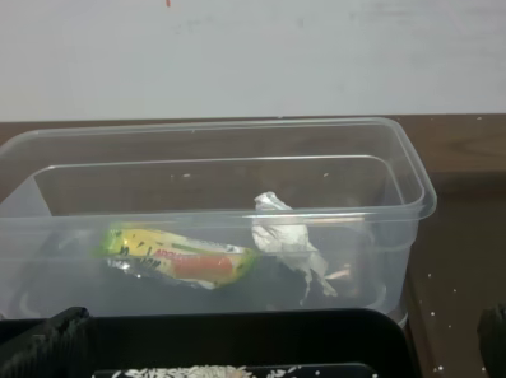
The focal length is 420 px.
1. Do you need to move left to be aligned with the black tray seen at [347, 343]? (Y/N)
N
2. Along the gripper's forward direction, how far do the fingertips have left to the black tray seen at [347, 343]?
12.5 cm
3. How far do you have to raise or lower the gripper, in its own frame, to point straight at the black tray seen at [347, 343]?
Down: 13.6 cm
